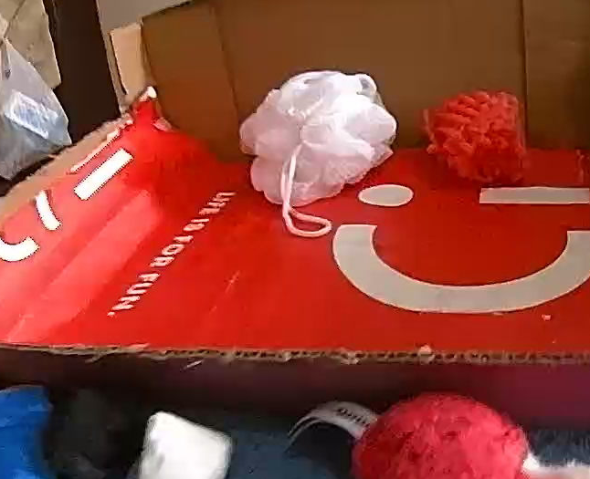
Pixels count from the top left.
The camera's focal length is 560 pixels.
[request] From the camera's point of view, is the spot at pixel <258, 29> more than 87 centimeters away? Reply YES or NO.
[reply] NO
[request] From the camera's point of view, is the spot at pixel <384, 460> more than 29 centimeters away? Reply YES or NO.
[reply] NO
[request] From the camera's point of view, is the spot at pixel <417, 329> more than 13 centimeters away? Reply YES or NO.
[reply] YES
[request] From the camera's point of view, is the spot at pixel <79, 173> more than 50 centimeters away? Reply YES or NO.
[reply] NO
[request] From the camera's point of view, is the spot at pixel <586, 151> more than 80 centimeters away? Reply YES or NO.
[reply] NO
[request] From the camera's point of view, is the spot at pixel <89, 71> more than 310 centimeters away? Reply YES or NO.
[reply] NO
